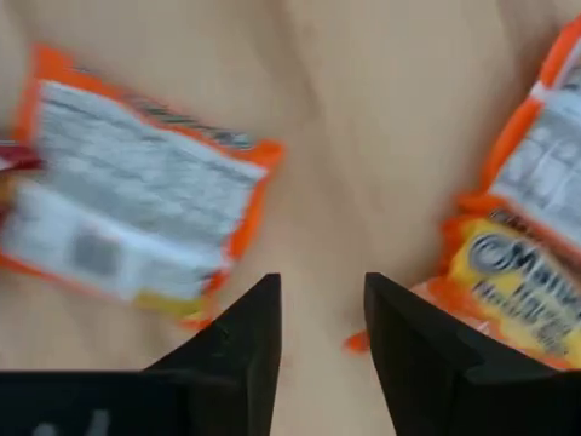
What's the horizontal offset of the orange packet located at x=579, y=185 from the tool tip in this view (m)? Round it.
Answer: right 0.13 m
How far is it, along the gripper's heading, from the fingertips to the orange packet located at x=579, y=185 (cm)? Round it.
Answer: 9 cm
